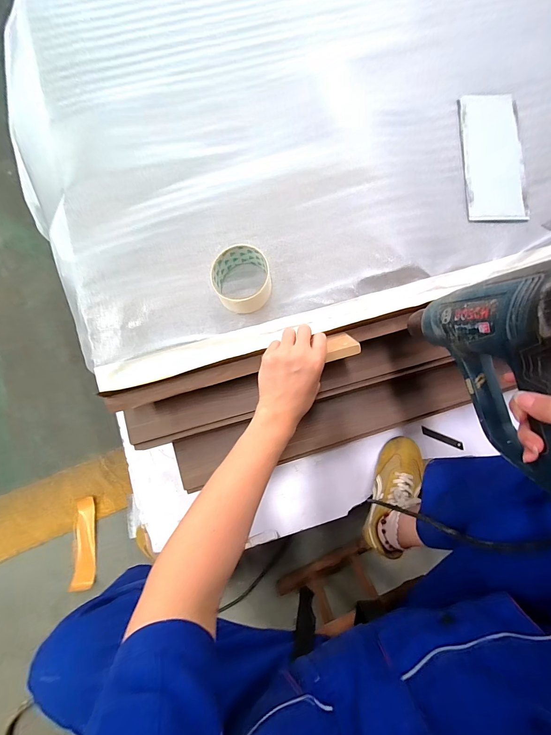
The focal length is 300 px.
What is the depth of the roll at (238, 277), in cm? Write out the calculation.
Endpoints: (241, 244), (241, 314)
True span ≈ 10.1 cm
Apparent span = 314 - 244 = 70 px
Depth = focal length × true span / apparent span = 300 × 10.1 / 70 = 43.3 cm
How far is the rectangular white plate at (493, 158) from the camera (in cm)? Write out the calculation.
Endpoints: (486, 95), (498, 223)
True span ≈ 21.0 cm
Apparent span = √((498 - 486)² + (223 - 95)²) = 129 px
Depth = focal length × true span / apparent span = 300 × 21.0 / 129 = 48.8 cm
